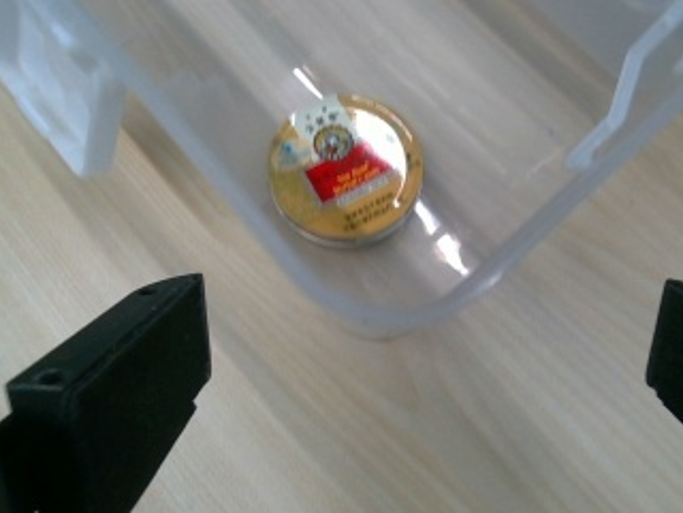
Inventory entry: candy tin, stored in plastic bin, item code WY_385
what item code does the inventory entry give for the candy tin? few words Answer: Item code WY_385
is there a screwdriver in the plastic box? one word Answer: No
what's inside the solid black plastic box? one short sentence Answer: The plastic box is clear, not black, and it holds a gold tin.
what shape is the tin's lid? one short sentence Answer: The tin's lid is round.
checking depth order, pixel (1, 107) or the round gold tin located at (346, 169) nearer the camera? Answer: the round gold tin located at (346, 169)
